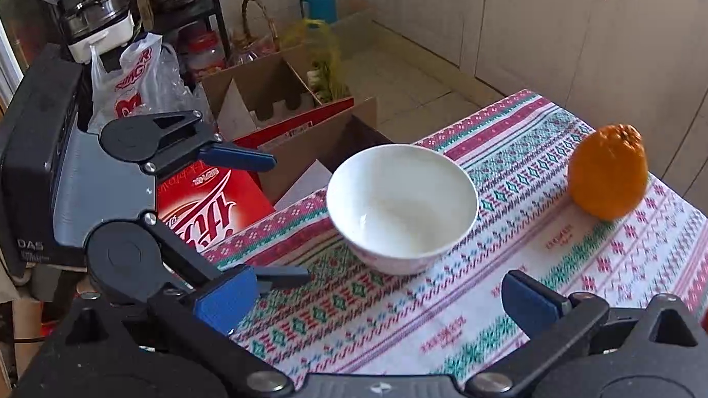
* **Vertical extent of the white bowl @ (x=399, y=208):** 2 in
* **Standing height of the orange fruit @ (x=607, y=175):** 3 in
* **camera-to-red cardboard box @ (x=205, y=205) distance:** 21 in
